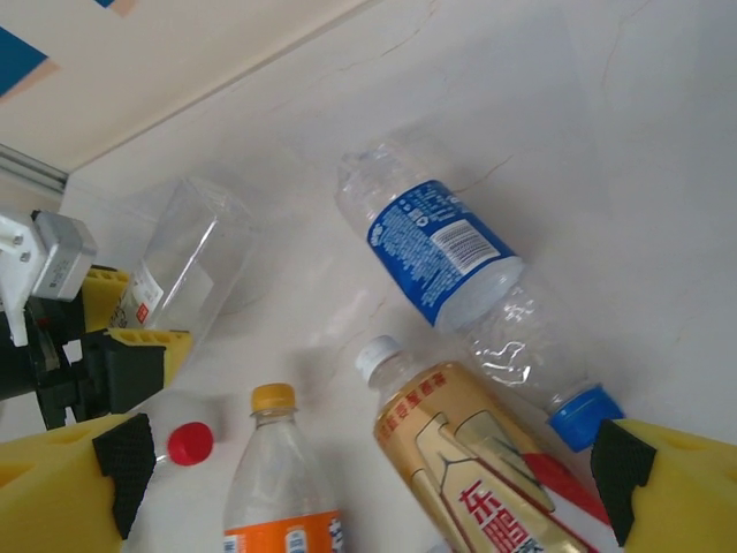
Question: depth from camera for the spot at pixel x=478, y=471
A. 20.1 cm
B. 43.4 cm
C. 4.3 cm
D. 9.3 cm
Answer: A. 20.1 cm

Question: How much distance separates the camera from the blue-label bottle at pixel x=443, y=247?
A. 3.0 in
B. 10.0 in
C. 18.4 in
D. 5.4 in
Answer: B. 10.0 in

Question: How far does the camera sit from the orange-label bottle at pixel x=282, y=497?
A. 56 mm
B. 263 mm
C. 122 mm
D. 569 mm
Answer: B. 263 mm

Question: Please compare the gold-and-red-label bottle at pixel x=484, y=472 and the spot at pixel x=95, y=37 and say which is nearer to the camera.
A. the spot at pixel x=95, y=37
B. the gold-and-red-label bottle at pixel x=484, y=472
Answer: B. the gold-and-red-label bottle at pixel x=484, y=472

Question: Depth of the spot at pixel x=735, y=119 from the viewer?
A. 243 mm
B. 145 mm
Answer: A. 243 mm

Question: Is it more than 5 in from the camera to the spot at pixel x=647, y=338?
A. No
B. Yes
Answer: B. Yes

